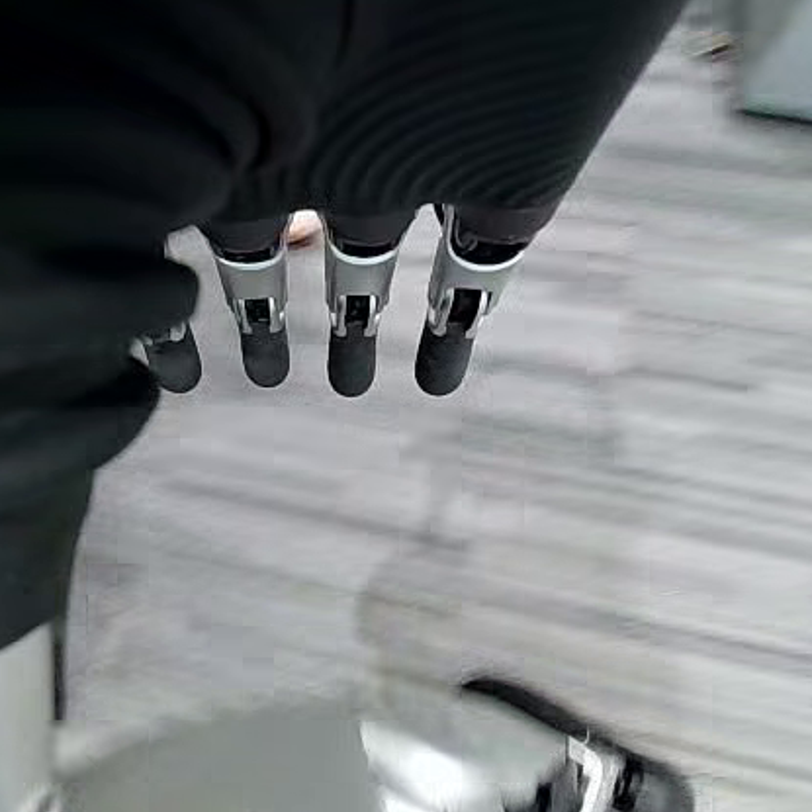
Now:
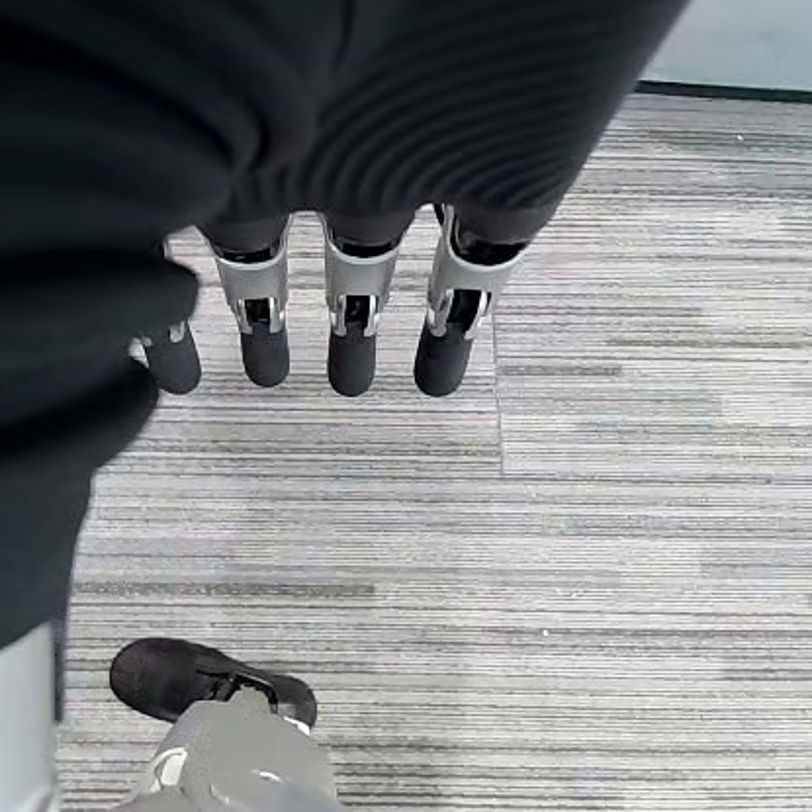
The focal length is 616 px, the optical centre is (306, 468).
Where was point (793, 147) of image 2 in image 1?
out of view
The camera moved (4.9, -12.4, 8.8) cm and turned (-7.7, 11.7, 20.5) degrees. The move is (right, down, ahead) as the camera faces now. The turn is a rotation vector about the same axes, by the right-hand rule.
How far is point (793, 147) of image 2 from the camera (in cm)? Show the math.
In image 1: out of view, so can't triangulate
Depth by eye ≈ 69.4 cm
